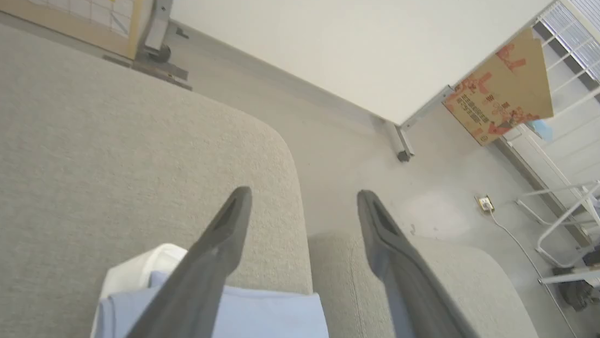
In this picture, how far from the camera is the spot at (122, 17)?
[1] 702 mm
[2] 1276 mm
[3] 4221 mm
[4] 2321 mm
Answer: 1
Is the spot at (83, 242) less than 450 mm away from where the picture was taken?
[1] No
[2] Yes
Answer: 2
Can you tell if the spot at (451, 251) is closer to the camera than the spot at (36, 216)?
[1] No
[2] Yes
Answer: 1
